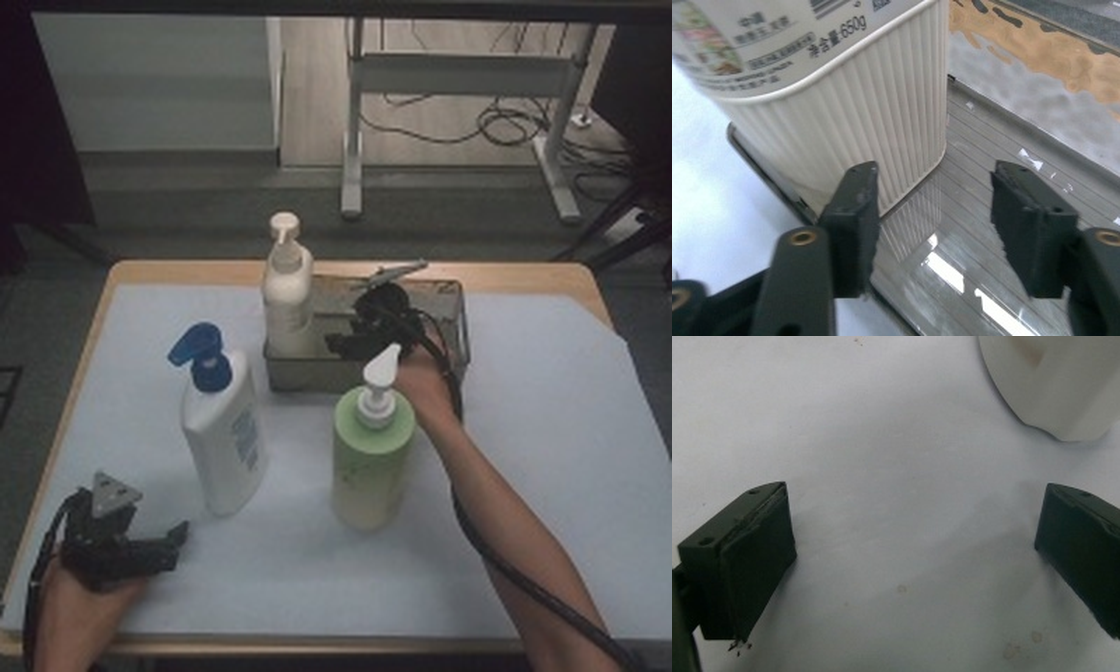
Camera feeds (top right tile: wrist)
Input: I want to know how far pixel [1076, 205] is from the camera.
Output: around 17.7 cm
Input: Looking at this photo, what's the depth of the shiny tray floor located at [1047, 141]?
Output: around 20.0 cm
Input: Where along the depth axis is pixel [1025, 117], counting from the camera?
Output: around 20.8 cm
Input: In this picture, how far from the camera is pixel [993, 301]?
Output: around 15.8 cm
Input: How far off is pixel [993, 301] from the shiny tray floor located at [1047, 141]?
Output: around 11.1 cm
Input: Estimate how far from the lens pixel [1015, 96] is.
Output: around 20.4 cm
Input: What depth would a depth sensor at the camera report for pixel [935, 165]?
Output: around 19.7 cm
